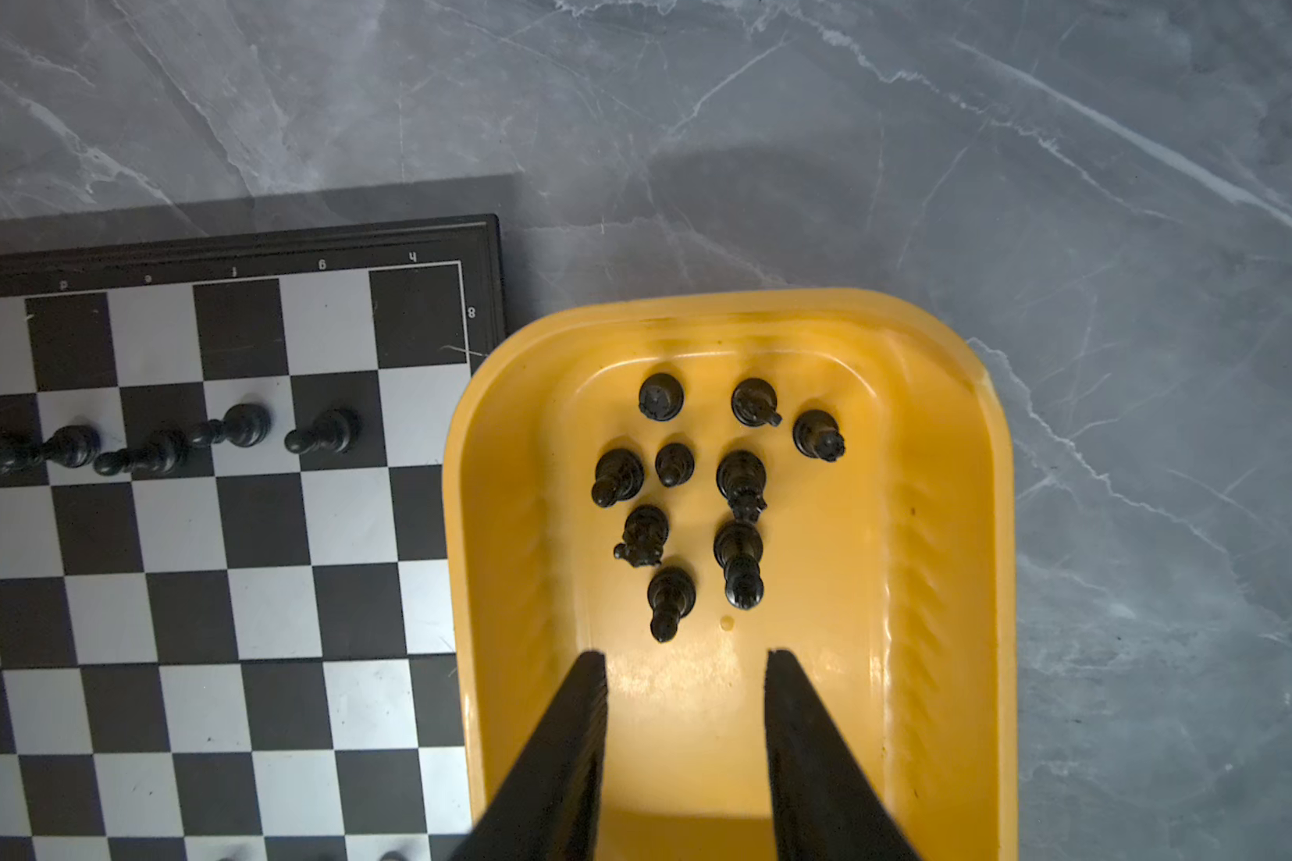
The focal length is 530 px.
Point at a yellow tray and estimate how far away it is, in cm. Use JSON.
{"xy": [999, 492], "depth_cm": 14.5}
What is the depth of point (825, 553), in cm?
21.3
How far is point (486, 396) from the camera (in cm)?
15.3
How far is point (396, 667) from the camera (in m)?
0.210
